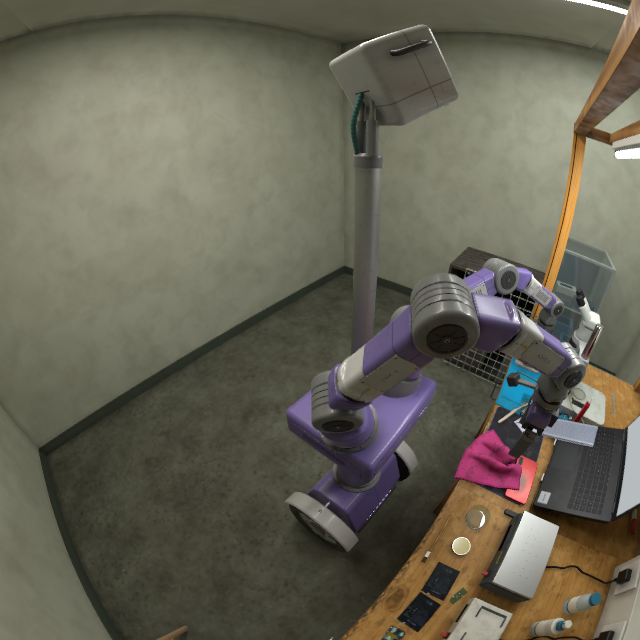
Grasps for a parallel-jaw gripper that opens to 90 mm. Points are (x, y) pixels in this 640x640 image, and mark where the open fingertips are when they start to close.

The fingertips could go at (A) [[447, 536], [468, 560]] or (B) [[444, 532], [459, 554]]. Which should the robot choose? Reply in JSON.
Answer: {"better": "A", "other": "finger_hits_object"}

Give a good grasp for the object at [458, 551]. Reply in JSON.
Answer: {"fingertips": [[453, 535], [468, 557]]}

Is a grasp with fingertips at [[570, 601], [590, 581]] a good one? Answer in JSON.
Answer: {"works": false, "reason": "misses"}

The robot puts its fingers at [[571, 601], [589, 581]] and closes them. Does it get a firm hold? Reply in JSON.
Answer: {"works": false, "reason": "misses"}

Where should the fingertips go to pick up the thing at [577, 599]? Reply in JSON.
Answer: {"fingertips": [[578, 613], [596, 589]]}

